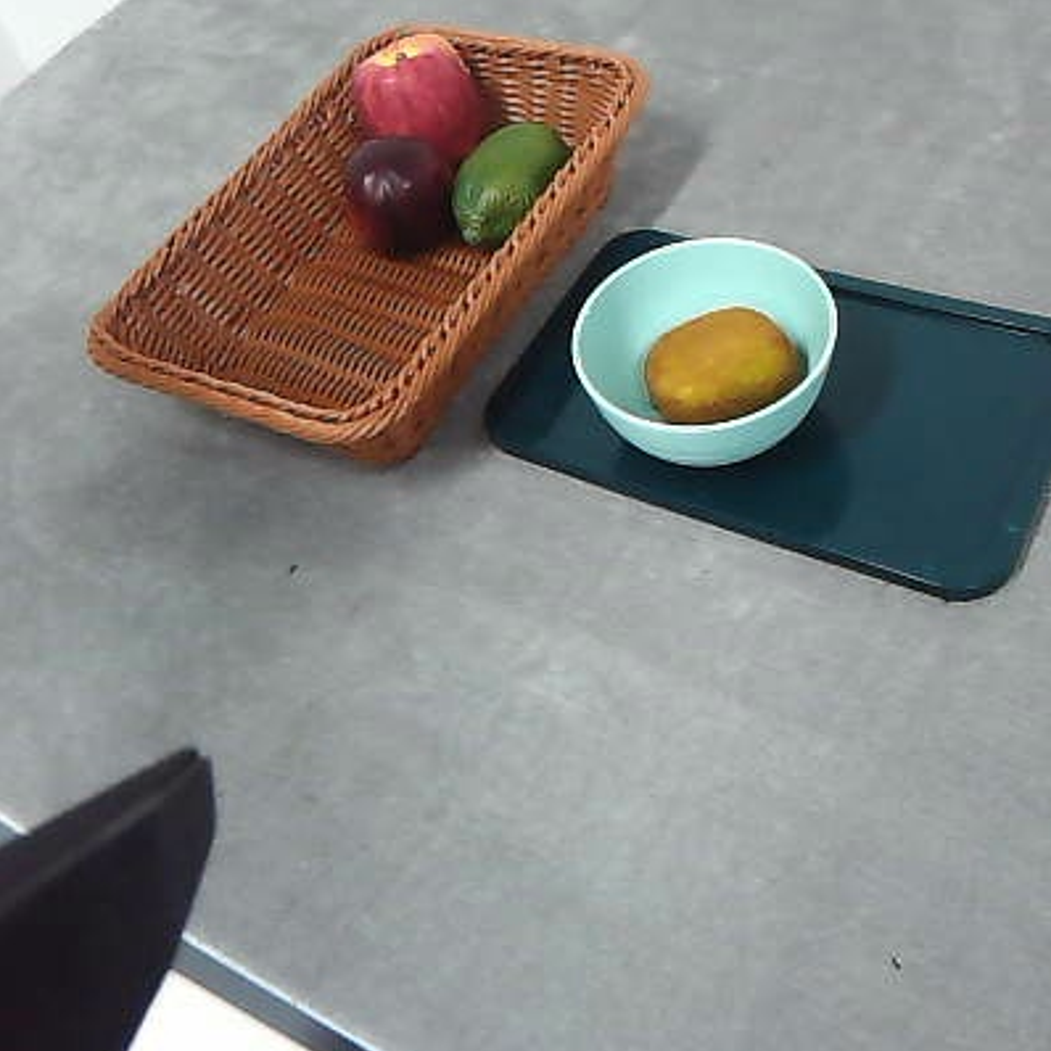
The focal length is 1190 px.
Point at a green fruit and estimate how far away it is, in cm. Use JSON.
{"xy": [503, 183], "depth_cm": 62.4}
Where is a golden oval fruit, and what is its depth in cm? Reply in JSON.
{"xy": [727, 360], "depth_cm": 53.8}
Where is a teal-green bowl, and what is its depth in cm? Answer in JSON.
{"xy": [624, 410], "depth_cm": 55.2}
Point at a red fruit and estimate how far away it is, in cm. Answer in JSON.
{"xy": [421, 85], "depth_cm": 66.1}
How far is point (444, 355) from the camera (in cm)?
55.8
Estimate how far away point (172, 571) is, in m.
0.577
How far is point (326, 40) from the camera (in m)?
0.849
